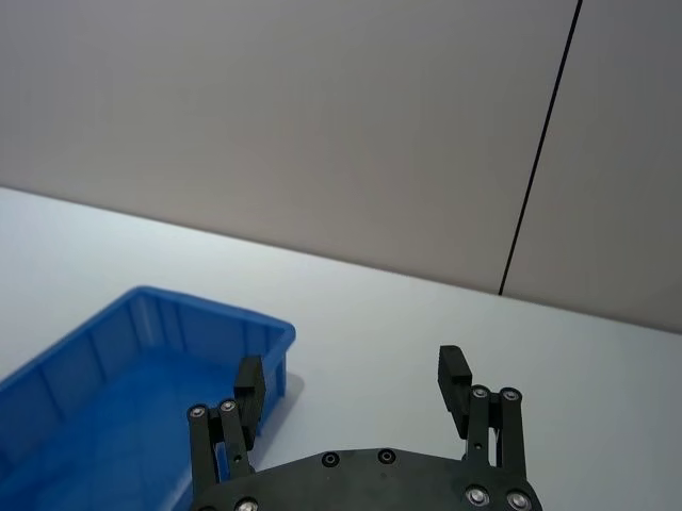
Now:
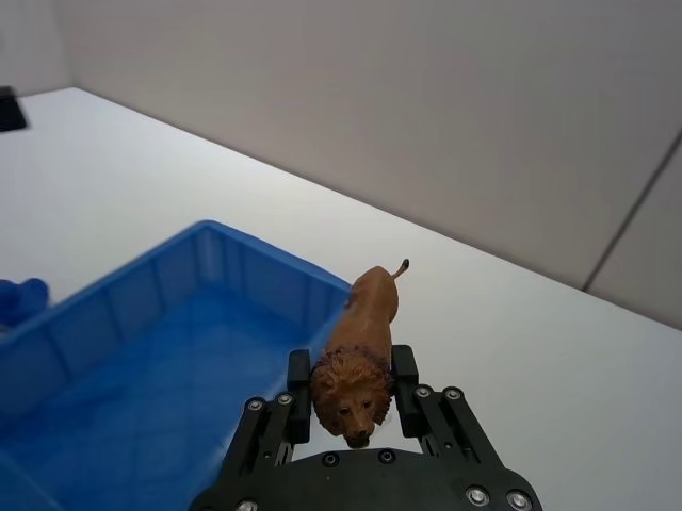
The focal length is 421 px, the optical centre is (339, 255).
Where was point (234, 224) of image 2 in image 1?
[169, 289]
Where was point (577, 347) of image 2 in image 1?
[499, 344]
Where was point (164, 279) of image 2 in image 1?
[102, 350]
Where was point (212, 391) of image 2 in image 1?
[164, 449]
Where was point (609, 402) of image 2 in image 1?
[532, 385]
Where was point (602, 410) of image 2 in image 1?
[528, 393]
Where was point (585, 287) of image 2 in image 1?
[500, 292]
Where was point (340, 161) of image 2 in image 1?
[264, 216]
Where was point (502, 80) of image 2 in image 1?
[390, 125]
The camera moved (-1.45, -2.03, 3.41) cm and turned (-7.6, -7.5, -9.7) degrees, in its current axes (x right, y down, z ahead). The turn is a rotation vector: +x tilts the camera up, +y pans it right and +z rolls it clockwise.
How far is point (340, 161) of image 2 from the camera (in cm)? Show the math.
In image 1: (264, 216)
Lens distortion: small
Without the rotation = (264, 216) rotated by (7.6, 7.5, 9.7) degrees = (331, 152)
Parallax in x = 331 - 340 = -9 px, too small to triangulate
Depth ≈ 60.0 cm
